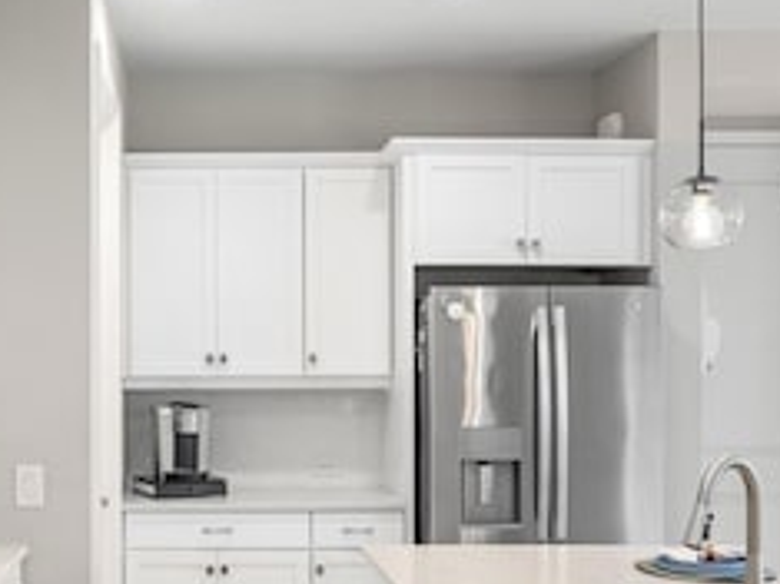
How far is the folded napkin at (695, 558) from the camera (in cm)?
297.2
